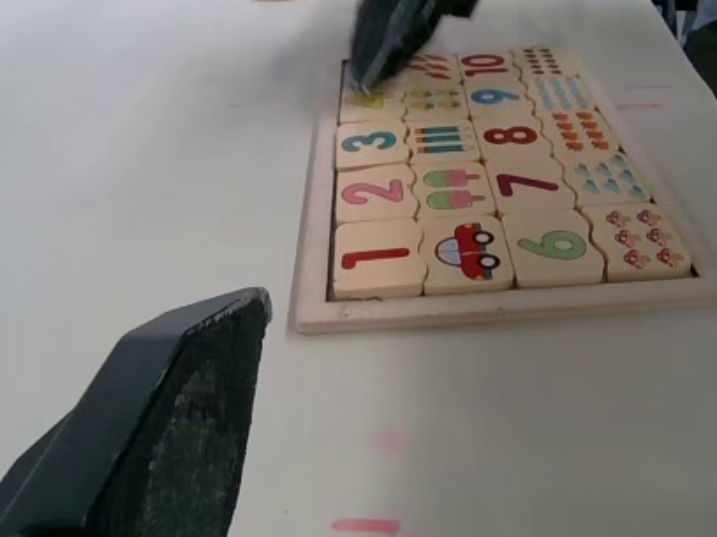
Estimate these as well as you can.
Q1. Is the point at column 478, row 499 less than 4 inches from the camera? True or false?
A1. false

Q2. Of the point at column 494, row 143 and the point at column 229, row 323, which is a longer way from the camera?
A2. the point at column 494, row 143

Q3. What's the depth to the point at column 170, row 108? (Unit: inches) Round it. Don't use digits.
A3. thirteen inches

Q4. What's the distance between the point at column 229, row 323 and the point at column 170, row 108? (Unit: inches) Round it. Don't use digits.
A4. ten inches

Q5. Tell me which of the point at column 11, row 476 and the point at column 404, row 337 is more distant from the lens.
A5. the point at column 404, row 337

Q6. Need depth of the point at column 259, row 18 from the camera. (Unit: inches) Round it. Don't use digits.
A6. sixteen inches

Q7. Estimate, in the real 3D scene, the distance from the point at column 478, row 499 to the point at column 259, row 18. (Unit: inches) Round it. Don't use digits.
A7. thirteen inches

